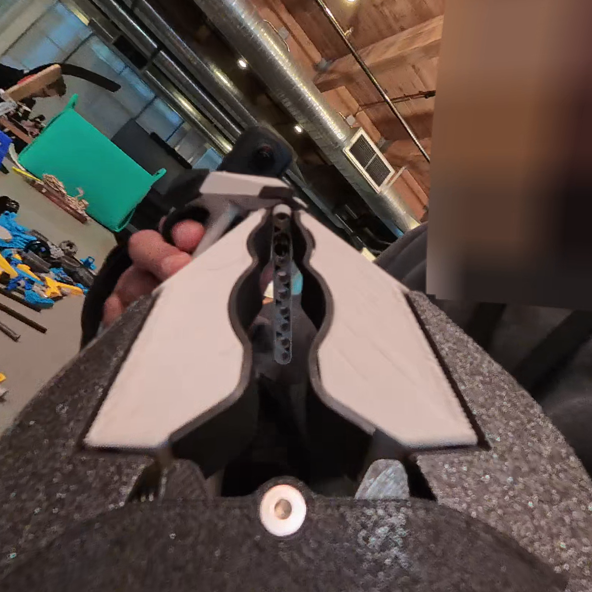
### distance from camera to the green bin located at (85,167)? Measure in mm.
1360 mm

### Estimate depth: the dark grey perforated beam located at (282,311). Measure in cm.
15.1 cm

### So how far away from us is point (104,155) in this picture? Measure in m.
1.374 m

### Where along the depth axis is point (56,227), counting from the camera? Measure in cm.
84.6 cm

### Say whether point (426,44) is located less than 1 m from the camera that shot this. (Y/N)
N

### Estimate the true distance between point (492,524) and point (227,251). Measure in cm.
8.0 cm

